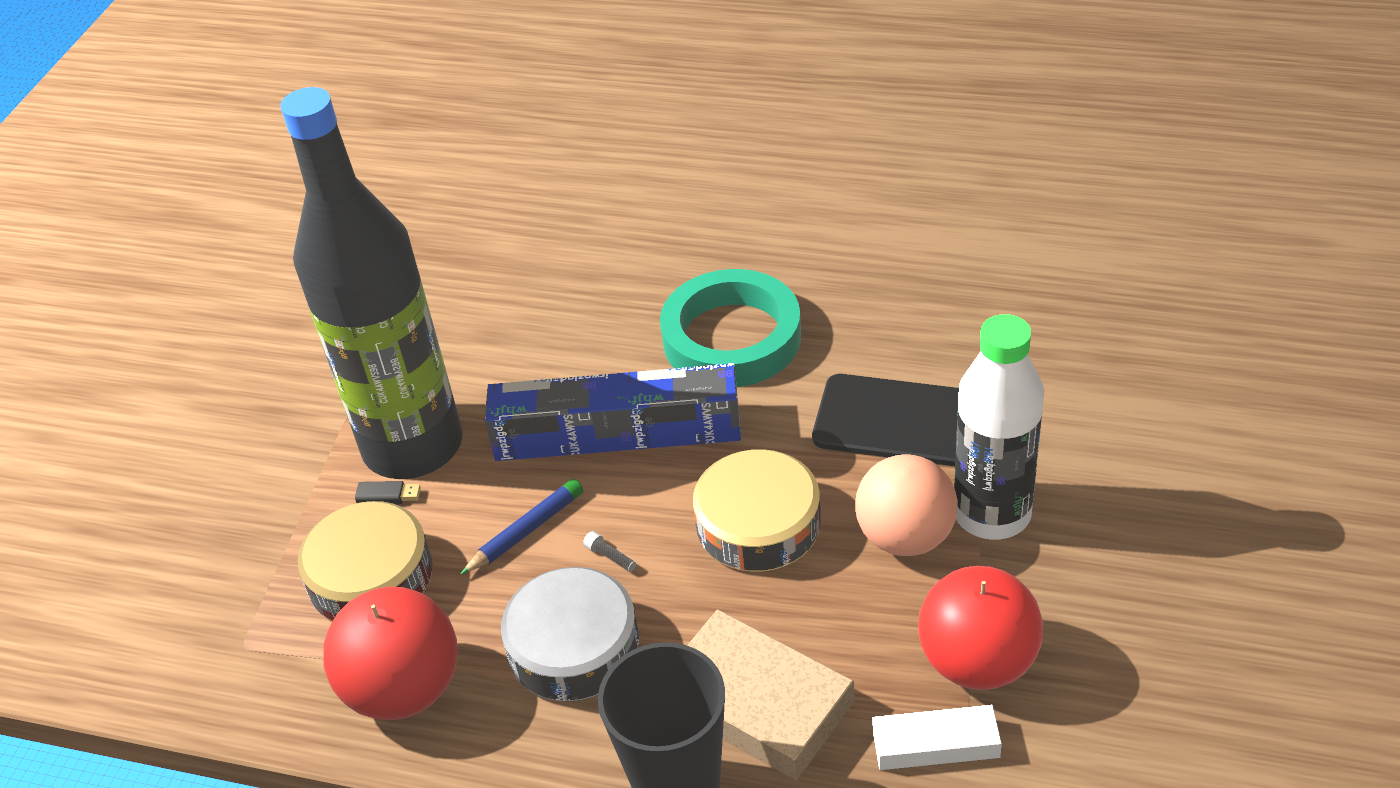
please estimate depth for the can at [363, 554]
a) 230.0 centimeters
b) 504.2 centimeters
c) 1105.1 centimeters
d) 104.9 centimeters
Answer:
d) 104.9 centimeters
I want to know how far the bottle at [368, 305] is from the camera.
a) 102.3 centimeters
b) 218.6 centimeters
Answer:
a) 102.3 centimeters
Estimate the distance from the camera to the ball at [906, 505].
a) 201.0 centimeters
b) 100.9 centimeters
c) 50.7 centimeters
Answer:
b) 100.9 centimeters
Quick one: the spot at pixel [965, 434] or the spot at pixel [845, 140], which is farther out from the camera?
a) the spot at pixel [845, 140]
b) the spot at pixel [965, 434]
Answer:
a) the spot at pixel [845, 140]
what depth is the spot at pixel [1105, 121] at
a) 547.3 centimeters
b) 136.6 centimeters
c) 1095.5 centimeters
d) 273.5 centimeters
Answer:
b) 136.6 centimeters
What's the range from the camera to the spot at pixel [345, 588]?
a) 48.1 centimeters
b) 32.9 centimeters
c) 70.4 centimeters
d) 103.0 centimeters
Answer:
d) 103.0 centimeters
